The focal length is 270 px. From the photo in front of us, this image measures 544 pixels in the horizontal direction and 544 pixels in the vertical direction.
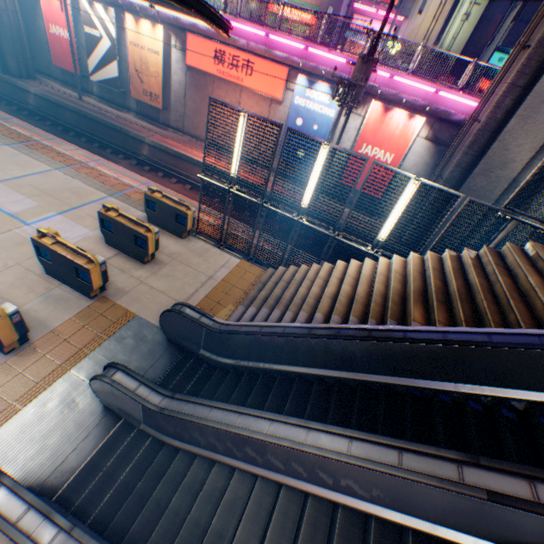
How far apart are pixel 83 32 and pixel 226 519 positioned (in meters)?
27.5

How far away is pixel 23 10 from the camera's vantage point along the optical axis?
63.7ft

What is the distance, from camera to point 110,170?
1327cm

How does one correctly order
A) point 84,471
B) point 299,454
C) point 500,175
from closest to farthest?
point 299,454 < point 84,471 < point 500,175

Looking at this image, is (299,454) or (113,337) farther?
(113,337)

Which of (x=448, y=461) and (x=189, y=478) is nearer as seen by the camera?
(x=448, y=461)

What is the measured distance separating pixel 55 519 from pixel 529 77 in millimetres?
17619

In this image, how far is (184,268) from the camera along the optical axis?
9.40 meters

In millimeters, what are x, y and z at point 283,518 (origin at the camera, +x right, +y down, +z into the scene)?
(159, 3414, 3773)

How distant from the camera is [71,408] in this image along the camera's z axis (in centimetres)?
551

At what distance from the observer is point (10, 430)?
5016 millimetres

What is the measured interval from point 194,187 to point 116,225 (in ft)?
29.1

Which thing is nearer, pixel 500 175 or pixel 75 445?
pixel 75 445

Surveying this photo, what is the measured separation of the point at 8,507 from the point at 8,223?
8763 mm

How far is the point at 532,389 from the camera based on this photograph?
3.89 metres

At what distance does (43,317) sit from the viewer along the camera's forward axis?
22.3ft

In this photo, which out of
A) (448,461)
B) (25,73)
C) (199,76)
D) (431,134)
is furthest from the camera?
(25,73)

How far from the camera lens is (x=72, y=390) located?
5.75 m

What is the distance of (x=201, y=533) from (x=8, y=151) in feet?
53.4

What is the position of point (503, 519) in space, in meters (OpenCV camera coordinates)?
(2.18, 2.34, 2.56)

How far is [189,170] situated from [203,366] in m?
14.3

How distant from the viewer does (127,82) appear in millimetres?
19125

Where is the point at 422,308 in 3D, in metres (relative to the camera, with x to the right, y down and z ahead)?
(3.32, 0.79, 5.98)
